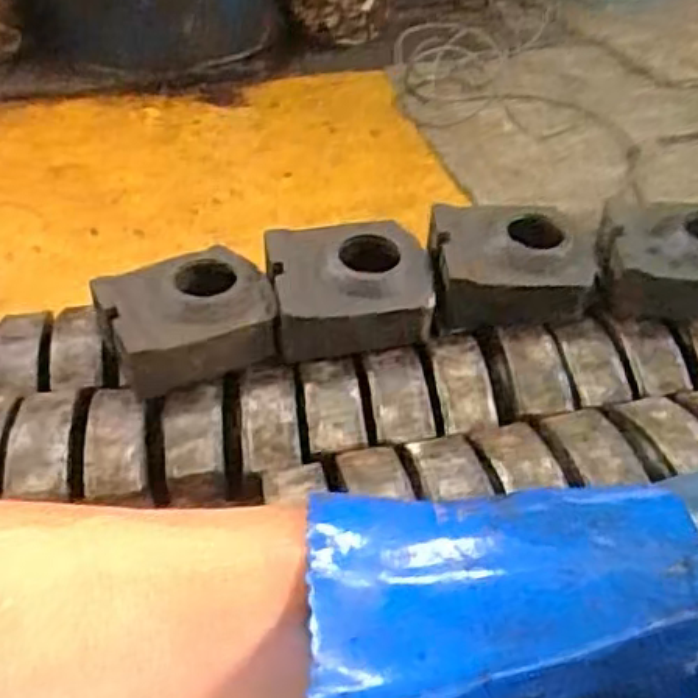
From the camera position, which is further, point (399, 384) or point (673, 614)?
point (399, 384)

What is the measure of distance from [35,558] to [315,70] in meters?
2.05

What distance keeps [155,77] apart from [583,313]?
1.33 meters

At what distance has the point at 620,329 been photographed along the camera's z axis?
3.410ft

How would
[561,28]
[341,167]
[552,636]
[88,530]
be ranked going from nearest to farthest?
[552,636]
[88,530]
[341,167]
[561,28]

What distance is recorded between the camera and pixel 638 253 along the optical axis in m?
1.03

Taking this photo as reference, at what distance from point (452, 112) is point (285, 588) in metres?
1.77

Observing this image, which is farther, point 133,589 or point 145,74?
point 145,74

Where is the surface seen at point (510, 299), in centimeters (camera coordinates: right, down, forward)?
(19.0, -5.8, 101.7)

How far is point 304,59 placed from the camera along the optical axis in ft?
7.09

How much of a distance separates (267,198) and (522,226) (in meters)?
0.77

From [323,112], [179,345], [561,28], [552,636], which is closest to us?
[552,636]

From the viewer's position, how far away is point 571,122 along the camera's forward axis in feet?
6.24

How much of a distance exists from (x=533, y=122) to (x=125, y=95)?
0.94m

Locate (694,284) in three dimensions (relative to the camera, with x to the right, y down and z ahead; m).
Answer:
(0.408, -0.077, 1.018)

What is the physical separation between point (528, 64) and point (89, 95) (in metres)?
1.16

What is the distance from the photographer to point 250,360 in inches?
40.11

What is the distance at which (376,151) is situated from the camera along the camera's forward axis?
1.83 metres

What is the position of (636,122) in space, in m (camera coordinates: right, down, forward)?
(0.629, -0.496, 1.876)

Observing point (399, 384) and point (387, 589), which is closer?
point (387, 589)

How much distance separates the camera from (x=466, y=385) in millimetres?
987

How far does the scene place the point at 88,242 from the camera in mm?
1546

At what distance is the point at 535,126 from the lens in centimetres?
191.9
